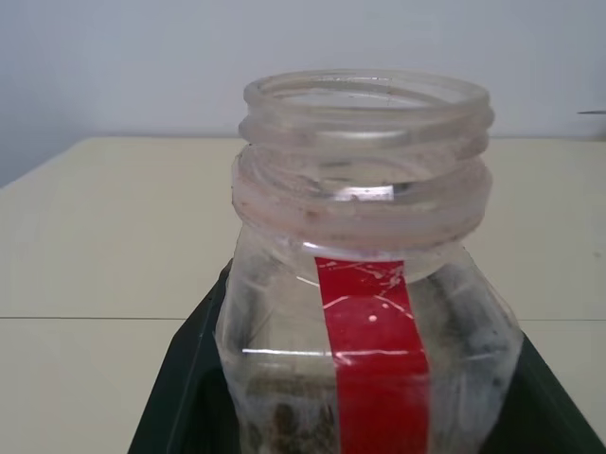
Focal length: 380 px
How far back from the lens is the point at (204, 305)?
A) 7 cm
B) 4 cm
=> A) 7 cm
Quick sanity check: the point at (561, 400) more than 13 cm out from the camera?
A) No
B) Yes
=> A) No
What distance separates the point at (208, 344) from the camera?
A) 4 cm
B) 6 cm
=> B) 6 cm
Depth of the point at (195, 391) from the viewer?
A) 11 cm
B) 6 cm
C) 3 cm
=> B) 6 cm
